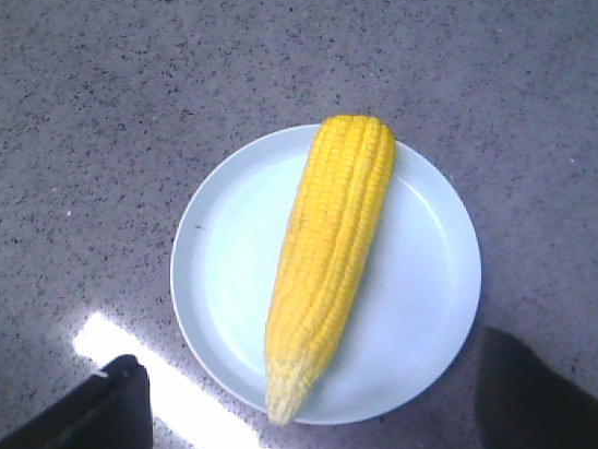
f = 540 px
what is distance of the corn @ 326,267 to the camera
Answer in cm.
Roughly 29.1 cm from the viewpoint.
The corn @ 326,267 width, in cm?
Maybe 4.7 cm.
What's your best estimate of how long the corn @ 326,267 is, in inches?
About 7.1 in, I think.
